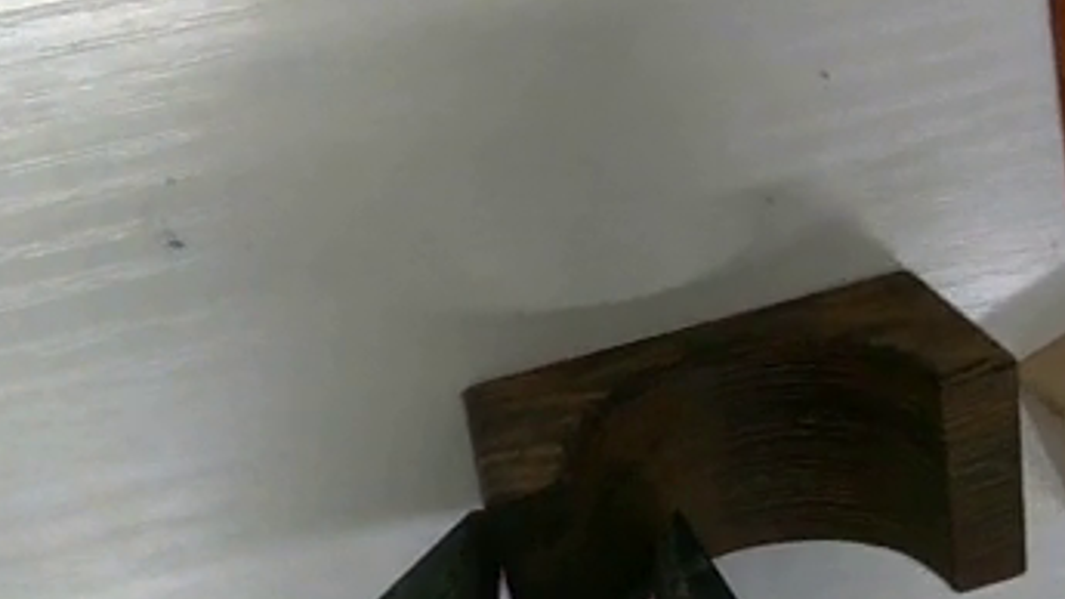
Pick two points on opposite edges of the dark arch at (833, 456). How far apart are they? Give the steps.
Actual span: about 5.9 cm
Endpoints: (497, 553), (1019, 403)
Span in pixels = sqrt((1019 - 497)^2 + (553 - 403)^2) = 543 px
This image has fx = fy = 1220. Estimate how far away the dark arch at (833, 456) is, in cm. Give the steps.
Depth = focal length * actual span / span in pixels = 1220 * 5.9 / 543 = 13.3 cm
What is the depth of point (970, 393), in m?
0.13
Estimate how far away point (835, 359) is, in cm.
13.9
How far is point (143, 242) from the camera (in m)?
0.14
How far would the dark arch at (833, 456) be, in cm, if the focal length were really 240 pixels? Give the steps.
Depth = focal length * actual span / span in pixels = 240 * 5.9 / 543 = 2.6 cm
